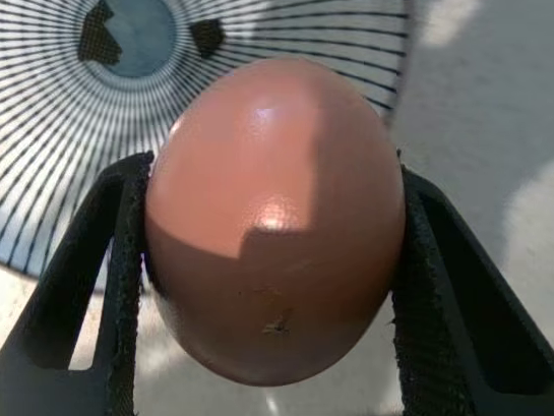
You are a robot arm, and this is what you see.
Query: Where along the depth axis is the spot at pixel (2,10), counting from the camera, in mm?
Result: 211
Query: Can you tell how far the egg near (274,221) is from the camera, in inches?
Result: 3.6
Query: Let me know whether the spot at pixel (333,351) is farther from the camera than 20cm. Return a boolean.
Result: false
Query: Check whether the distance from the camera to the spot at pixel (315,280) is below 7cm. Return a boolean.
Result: false
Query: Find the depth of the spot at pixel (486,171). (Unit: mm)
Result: 291
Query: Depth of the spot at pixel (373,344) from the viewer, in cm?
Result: 31.5
